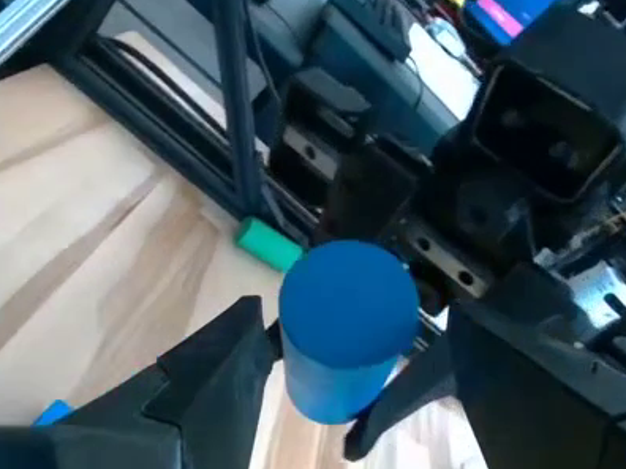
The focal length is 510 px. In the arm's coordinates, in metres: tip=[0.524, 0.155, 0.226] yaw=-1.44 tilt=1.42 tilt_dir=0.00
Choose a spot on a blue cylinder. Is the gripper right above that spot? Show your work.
Blue cylinder: pixel (346, 329)
Where the gripper would land: (366, 320)
Gap right in the picture ≈ -0.003 m
Gap up in the picture ≈ -0.003 m
Picture right, in the arm's axes = (cos(yaw), sin(yaw)) = (cos(-1.44), sin(-1.44)) = (0.130, -0.991)
Picture up, in the arm's axes = (-sin(yaw), cos(yaw)) = (0.991, 0.130)
Move = gap right * picture right + gap up * picture up = -0.003 * (0.130, -0.991) + (-0.003) * (0.991, 0.130) = (-0.003, 0.003) m
New position = tip + move = (0.524, 0.155) + (-0.003, 0.003) = (0.521, 0.158) m
Length of the move = sqrt((-0.003)^2 + 0.003^2) = 0.004 m
Lined up (within 0.02 m)? 0.004 < 0.02, so yes
